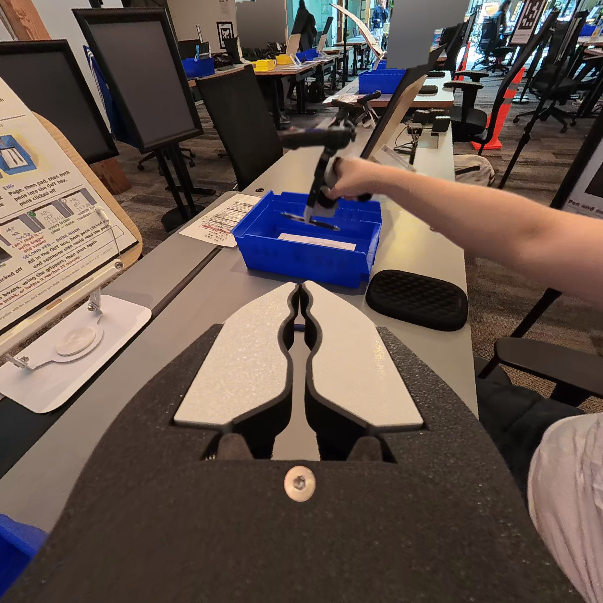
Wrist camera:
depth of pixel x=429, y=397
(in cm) ~7.1 centimeters
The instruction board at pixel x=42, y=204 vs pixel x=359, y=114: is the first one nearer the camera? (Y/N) Y
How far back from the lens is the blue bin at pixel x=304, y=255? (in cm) ~52.1 centimeters
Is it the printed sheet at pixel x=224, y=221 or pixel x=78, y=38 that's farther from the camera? Pixel x=78, y=38
